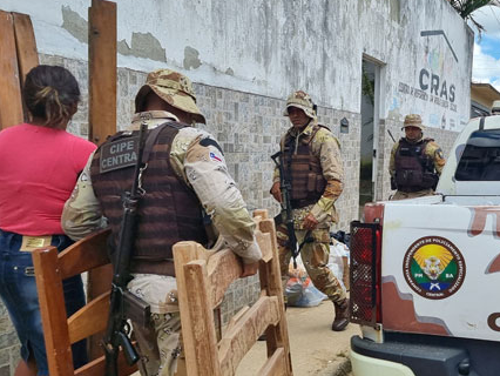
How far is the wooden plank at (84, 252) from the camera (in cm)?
256.2
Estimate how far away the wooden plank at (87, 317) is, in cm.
256.4
